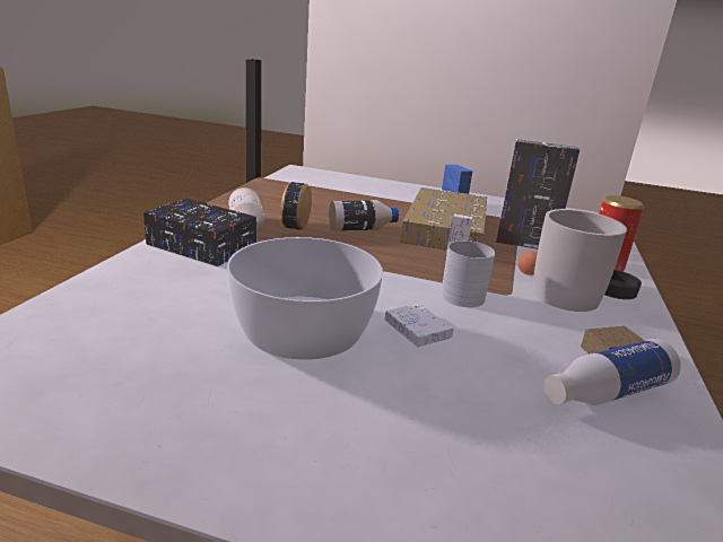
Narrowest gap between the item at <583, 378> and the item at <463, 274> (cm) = 19.2 cm
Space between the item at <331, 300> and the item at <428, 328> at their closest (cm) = 2.8 cm
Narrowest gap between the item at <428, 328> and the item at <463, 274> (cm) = 6.1 cm
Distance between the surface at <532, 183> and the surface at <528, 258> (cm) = 16.7 cm
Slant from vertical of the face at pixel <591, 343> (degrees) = 1 deg
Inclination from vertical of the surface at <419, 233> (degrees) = 0 deg
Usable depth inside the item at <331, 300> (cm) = 8.0 cm
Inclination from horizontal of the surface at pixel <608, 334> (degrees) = 0 deg
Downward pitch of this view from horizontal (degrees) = 24 deg
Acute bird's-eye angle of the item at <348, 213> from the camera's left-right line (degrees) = 17 deg
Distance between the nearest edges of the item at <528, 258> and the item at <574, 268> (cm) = 1.2 cm
